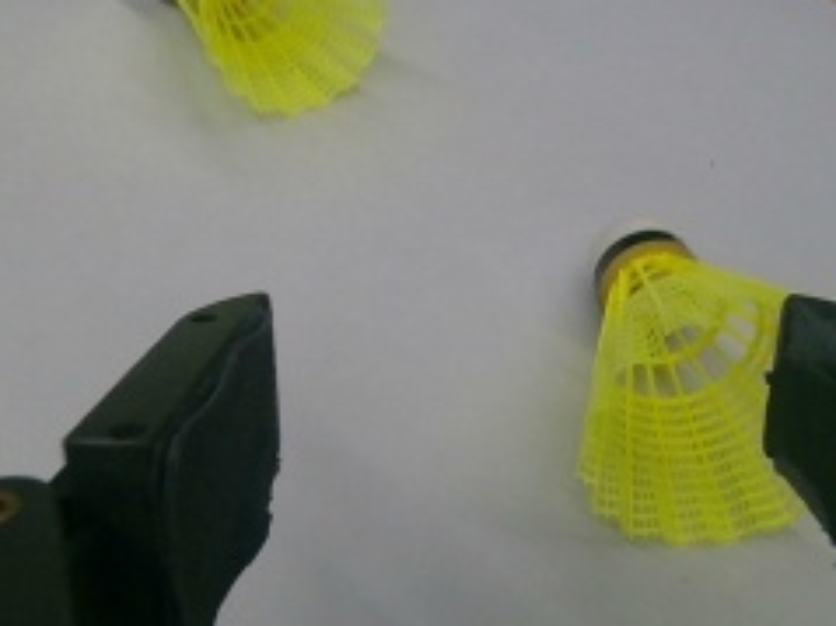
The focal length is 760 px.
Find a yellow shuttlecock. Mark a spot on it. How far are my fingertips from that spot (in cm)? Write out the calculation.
Where the fingertips would meet: pixel (517, 338), depth ≈ 11.2 cm
Yellow shuttlecock: pixel (687, 487), depth ≈ 16.9 cm
Forward = object depth - fingertip depth = 16.9 - 11.2 = 5.7 cm
Right of the fingertips ≈ 4.2 cm
Down from the fingertips ≈ 3.7 cm
Total distance = sqrt(forward^2 + right^2 + down^2) = sqrt(5.7^2 + 4.2^2 + 3.7^2) = 8.0 cm
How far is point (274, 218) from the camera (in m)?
0.22
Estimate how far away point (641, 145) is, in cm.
26.2
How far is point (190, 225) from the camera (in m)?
0.21
